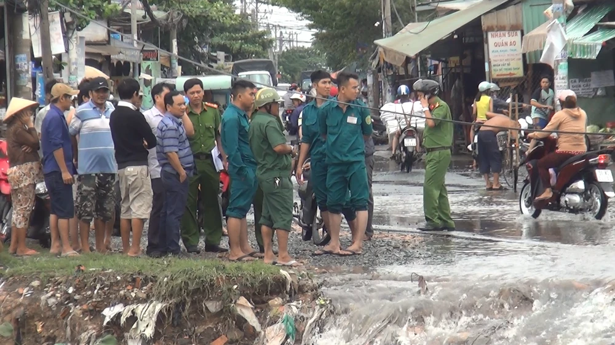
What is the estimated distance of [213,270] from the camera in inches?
496

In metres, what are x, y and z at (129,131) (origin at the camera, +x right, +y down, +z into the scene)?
(-1.58, -0.36, 15.05)

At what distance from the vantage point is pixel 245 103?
1540 centimetres

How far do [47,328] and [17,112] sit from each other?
3407 millimetres

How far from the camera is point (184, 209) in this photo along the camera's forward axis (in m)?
15.6

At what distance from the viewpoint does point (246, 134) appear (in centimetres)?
1530

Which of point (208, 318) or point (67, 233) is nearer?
point (208, 318)

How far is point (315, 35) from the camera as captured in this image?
72.6 m

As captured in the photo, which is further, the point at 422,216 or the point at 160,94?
the point at 422,216

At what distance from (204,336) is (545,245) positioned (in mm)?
5062

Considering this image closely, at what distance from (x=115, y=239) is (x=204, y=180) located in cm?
340

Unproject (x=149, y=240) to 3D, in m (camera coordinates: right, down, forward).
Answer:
(-1.49, 0.64, 16.03)

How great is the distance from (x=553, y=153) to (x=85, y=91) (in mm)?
6021

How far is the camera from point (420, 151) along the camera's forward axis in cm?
3653

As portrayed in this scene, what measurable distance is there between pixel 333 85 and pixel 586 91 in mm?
18007

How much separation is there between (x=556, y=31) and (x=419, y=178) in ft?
15.3

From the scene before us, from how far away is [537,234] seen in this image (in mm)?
17891

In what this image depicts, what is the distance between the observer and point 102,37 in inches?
1850

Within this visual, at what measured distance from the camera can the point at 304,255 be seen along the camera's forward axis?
16.4 m

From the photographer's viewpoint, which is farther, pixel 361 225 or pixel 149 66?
pixel 149 66

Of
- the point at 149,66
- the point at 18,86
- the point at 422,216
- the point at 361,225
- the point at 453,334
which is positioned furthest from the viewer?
the point at 149,66

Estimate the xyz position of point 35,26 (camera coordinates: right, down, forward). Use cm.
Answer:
(-451, -244, 2819)

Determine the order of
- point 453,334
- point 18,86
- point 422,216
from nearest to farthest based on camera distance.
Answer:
point 453,334 < point 422,216 < point 18,86
